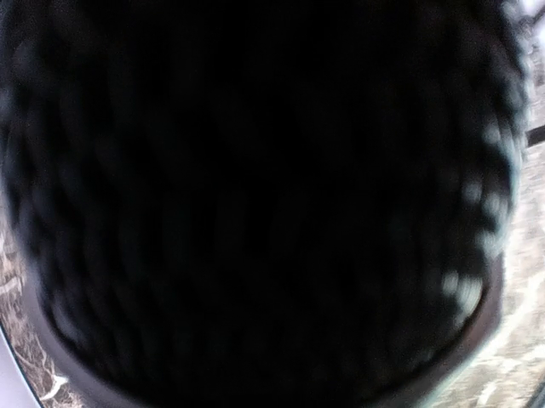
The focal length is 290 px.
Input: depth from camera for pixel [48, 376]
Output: 7.5in.
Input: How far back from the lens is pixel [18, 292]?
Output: 8.2in.
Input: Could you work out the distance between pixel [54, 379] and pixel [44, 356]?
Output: 0.9in.
